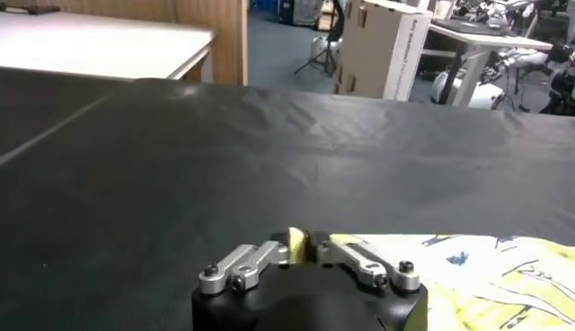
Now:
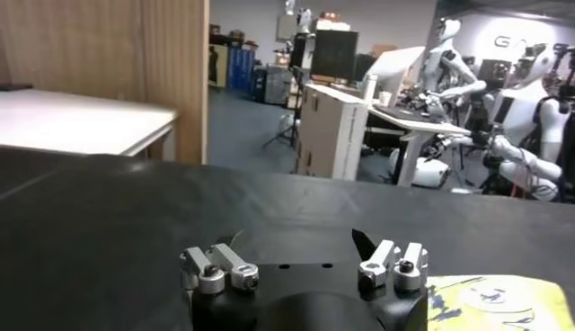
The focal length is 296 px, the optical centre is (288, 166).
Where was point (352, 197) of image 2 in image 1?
[435, 121]
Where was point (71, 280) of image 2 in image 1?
[153, 213]
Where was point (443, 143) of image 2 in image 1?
[505, 63]
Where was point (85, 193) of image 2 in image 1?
[143, 120]
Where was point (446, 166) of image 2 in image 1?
[501, 91]
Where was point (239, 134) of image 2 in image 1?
[269, 60]
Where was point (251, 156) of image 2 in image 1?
[284, 84]
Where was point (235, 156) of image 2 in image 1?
[268, 83]
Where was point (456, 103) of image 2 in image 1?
[523, 14]
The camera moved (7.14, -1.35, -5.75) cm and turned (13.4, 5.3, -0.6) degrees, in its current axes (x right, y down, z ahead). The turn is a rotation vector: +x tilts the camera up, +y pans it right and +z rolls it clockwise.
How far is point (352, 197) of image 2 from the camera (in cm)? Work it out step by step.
In image 1: (435, 121)
Lens distortion: small
Without the rotation = (435, 121) rotated by (-13.4, -5.3, 0.6) degrees = (401, 192)
Disparity in x = 401 − 352 = 49 px
Pixels from centre = 401 − 288 = 113 px
Depth = (focal length × move right − pixels from centre × move ahead) / disparity = (296 × 7.14 − 113 × (-5.75)) / 49 = (2113.44 − (-649.75)) / 49 = 2763.19 / 49 = 56.4 cm
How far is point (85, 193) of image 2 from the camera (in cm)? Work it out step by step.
In image 1: (143, 120)
Lens distortion: small
Without the rotation = (143, 120) rotated by (-13.4, -5.3, 0.6) degrees = (109, 187)
Disparity in x = 109 − 85 = 24 px
Pixels from centre = 109 − 288 = -179 px
Depth = (focal length × move right − pixels from centre × move ahead) / disparity = (296 × 7.14 − (-179) × (-5.75)) / 24 = (2113.44 − 1029.25) / 24 = 1084.19 / 24 = 45.2 cm
